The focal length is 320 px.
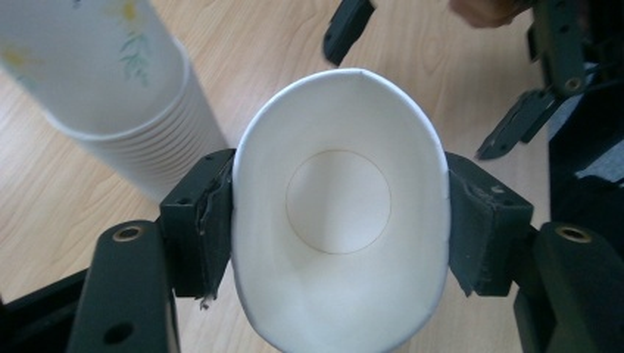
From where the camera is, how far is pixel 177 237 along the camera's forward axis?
2.78 inches

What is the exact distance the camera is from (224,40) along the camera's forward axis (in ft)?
0.996

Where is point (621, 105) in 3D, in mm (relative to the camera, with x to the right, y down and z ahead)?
(338, -77, 344)

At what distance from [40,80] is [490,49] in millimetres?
343

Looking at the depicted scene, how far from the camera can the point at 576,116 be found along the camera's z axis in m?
0.394

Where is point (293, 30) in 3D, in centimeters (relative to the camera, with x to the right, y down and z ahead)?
(-1.6, -14.3, 31.1)

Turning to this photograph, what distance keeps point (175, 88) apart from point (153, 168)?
50 millimetres

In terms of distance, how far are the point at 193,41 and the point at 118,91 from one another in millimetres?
199

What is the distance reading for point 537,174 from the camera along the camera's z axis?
9.87 inches

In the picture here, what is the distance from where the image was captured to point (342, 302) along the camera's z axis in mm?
97

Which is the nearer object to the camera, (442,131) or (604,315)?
(604,315)

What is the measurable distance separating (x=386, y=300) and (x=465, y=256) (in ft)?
0.090

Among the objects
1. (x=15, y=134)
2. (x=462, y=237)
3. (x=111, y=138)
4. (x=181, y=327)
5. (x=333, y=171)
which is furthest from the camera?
(x=15, y=134)

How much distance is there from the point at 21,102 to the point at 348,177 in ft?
1.022

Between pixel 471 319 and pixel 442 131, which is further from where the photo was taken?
pixel 442 131

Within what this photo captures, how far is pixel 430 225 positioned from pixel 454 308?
0.149 m

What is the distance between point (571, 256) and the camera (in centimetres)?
5.8

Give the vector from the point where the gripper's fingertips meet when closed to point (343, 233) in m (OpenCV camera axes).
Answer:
(0.001, 0.014, 0.003)

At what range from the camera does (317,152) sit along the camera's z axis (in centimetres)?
11.3

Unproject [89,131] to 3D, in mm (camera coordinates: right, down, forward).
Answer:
(-100, -20, 142)

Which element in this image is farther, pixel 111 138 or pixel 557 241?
pixel 111 138

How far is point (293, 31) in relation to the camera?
1.015ft

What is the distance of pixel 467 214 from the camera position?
7.8cm

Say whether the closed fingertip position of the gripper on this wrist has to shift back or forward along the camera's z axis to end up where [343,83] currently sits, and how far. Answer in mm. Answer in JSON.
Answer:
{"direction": "back", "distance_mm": 21}

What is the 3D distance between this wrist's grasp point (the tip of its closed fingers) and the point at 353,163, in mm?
12

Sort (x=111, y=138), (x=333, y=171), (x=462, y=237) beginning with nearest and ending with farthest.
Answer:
(x=462, y=237) < (x=333, y=171) < (x=111, y=138)

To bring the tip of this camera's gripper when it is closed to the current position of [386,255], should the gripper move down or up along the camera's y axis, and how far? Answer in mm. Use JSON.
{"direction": "down", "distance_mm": 20}
